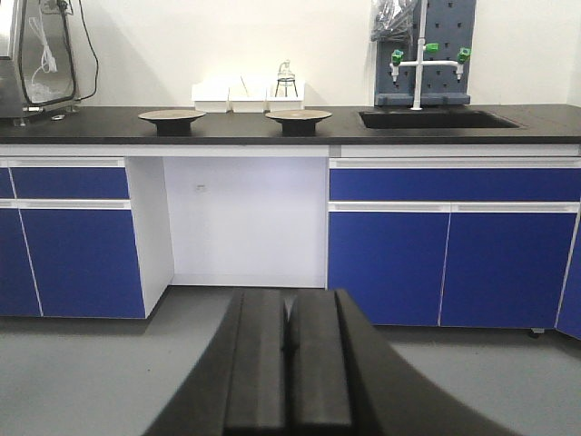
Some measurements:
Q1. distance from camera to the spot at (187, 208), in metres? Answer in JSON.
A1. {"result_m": 1.902}

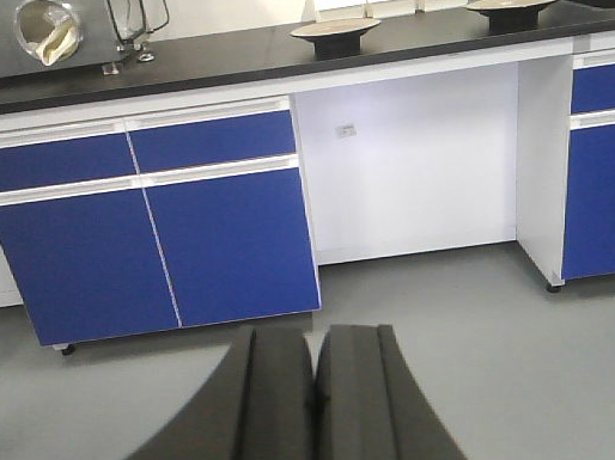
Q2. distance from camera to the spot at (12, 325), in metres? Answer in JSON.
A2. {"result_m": 1.937}

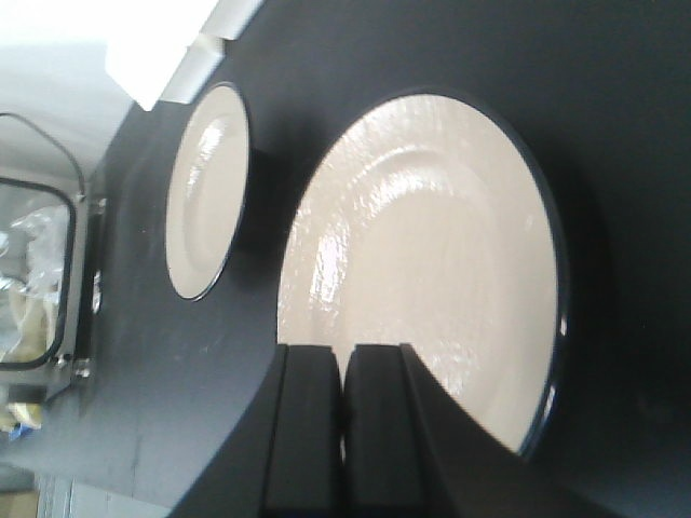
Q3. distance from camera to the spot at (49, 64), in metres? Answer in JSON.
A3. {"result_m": 0.995}

